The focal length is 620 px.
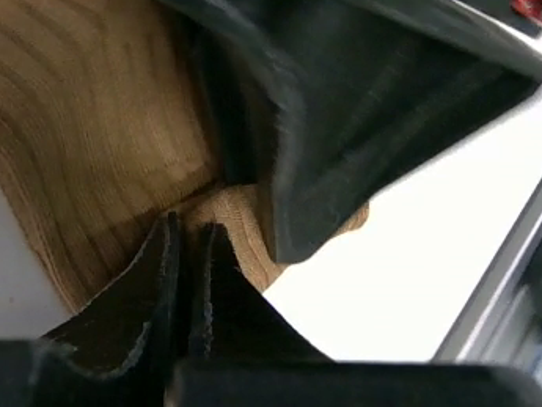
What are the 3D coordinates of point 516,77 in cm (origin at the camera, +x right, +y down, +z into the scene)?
(4.8, -2.5, 12.3)

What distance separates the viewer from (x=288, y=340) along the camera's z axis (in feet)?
0.269

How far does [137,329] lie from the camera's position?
83 mm

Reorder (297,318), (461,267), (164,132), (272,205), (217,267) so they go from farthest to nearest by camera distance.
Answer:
(461,267), (297,318), (164,132), (272,205), (217,267)

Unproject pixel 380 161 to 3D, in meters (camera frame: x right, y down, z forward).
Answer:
(0.024, -0.009, 0.136)

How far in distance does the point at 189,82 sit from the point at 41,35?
4.2 cm

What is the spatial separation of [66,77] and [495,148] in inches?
9.29

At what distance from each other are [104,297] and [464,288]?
0.237 m

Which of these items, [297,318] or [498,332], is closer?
[297,318]

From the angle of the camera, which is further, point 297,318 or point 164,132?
point 297,318

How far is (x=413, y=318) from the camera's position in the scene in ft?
0.879

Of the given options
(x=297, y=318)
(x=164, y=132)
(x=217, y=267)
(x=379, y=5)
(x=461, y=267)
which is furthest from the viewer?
(x=461, y=267)

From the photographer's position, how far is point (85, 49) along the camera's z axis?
0.141m

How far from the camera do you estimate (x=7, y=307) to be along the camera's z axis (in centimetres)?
13.8

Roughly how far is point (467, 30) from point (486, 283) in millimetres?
243

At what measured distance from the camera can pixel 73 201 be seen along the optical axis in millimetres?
145

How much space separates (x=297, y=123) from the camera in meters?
0.105

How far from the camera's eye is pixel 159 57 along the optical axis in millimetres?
155

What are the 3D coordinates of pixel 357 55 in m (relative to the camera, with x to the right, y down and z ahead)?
(0.015, -0.025, 0.105)

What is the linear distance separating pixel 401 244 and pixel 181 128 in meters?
0.127

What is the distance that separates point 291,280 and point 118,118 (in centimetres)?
8.7

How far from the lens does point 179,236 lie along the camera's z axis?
0.431 feet

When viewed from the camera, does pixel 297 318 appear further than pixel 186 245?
Yes
